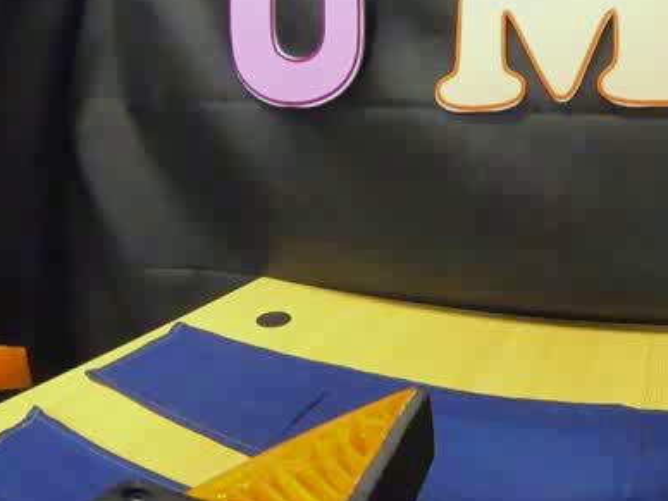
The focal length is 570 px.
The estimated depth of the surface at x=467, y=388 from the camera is 59.5 centimeters.
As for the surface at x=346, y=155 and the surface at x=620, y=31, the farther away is the surface at x=346, y=155.
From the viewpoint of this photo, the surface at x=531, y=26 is 63.6 centimeters away.
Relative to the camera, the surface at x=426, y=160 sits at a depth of 76.2 centimeters.
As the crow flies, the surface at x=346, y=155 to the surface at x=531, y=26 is 34.4 centimeters.
